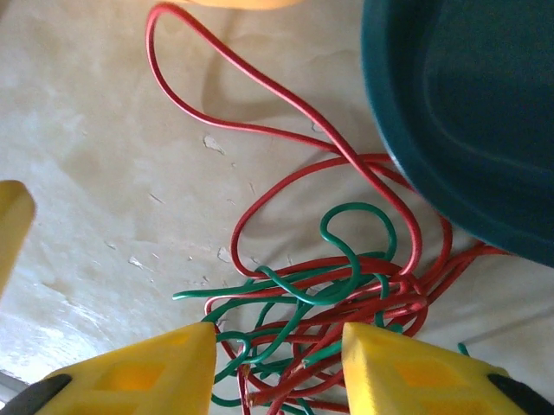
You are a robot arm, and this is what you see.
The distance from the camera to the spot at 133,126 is 0.167 m.
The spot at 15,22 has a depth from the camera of 0.174 m.
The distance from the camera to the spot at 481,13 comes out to 0.115 m.
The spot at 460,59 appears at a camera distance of 0.120 m.
